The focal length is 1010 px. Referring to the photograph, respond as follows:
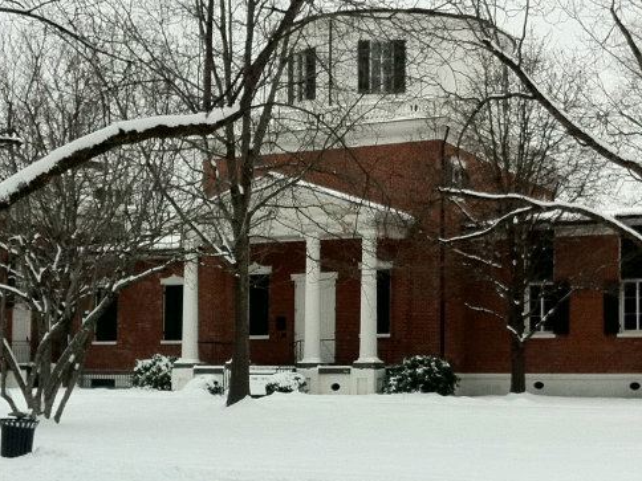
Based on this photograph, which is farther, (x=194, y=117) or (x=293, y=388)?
(x=293, y=388)

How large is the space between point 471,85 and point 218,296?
11.3 m

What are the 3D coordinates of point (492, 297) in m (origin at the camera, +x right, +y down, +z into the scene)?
(5.44, 1.80, 31.55)

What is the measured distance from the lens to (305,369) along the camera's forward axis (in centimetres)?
2935

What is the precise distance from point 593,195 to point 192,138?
12884 mm

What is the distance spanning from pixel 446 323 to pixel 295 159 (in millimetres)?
8109

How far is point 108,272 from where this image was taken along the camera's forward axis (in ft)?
69.6

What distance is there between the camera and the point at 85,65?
21.9 meters

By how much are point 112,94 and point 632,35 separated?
33.1 feet

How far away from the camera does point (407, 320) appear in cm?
3090

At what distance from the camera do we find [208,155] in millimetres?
21030

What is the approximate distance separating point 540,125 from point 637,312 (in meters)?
6.70

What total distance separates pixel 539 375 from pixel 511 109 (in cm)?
846

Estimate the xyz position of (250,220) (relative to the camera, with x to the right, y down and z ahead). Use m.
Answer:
(-1.56, -0.43, 22.63)

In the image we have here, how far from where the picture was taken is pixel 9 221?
761 inches

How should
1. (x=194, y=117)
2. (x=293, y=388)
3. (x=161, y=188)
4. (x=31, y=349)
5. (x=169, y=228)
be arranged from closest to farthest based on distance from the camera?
(x=194, y=117), (x=161, y=188), (x=169, y=228), (x=293, y=388), (x=31, y=349)

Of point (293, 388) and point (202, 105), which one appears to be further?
point (293, 388)

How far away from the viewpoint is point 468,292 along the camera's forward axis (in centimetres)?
3195

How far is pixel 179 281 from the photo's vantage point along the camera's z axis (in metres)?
35.5

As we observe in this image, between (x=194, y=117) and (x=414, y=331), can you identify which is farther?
(x=414, y=331)

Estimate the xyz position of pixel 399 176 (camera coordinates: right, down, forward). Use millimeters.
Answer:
(2114, -1691, 26976)

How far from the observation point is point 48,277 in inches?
795

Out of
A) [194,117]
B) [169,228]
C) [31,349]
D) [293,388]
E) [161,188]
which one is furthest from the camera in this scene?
[31,349]
